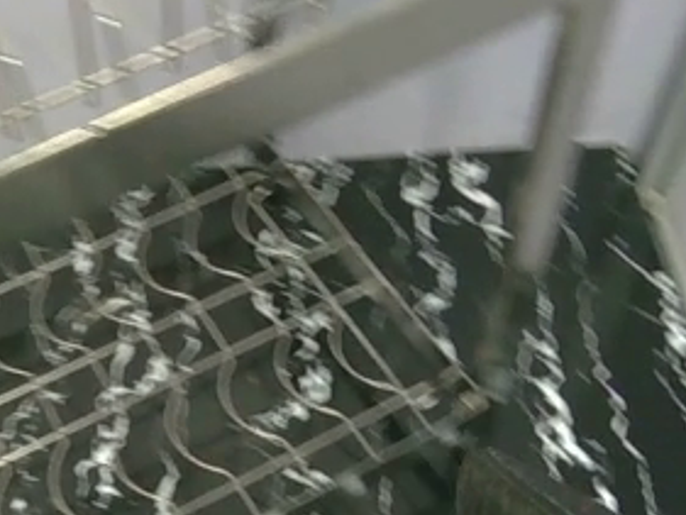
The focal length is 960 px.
the spot at (445, 135) depth estimate: 76.2 cm
est. distance the spot at (81, 362) to the spot at (509, 247): 31.6 cm
further back: the spot at (496, 181) or the spot at (509, 247): the spot at (496, 181)
